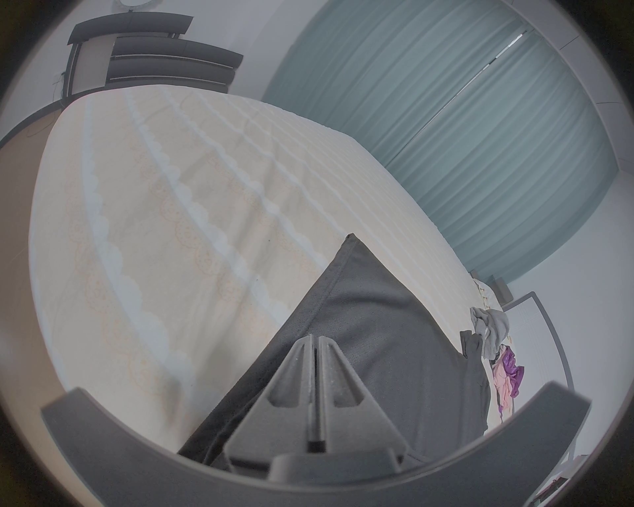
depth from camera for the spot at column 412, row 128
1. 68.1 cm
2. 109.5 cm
2
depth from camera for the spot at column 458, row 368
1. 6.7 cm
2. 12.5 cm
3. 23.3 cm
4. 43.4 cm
3
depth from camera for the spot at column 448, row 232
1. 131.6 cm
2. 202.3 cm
1
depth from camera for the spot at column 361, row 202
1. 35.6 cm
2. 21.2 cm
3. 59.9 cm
1
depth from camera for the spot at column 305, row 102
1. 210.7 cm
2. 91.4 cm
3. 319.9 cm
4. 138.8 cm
4
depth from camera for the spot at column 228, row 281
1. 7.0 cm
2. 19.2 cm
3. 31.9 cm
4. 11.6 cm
4
